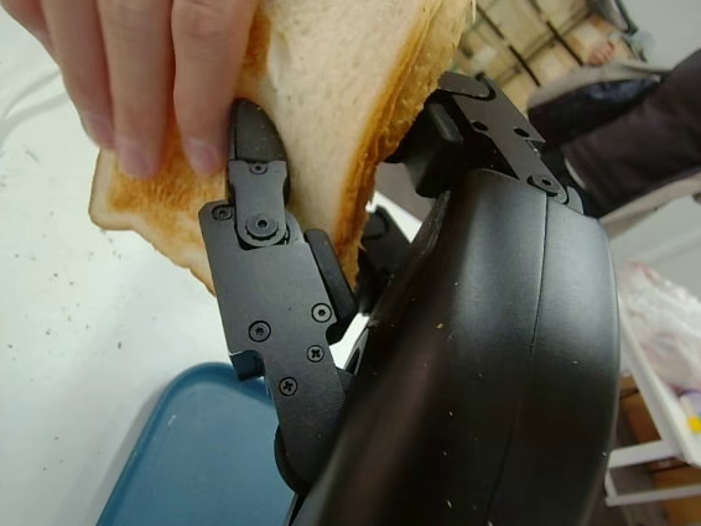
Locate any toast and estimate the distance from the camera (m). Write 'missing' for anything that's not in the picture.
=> (341, 113), 0.095 metres
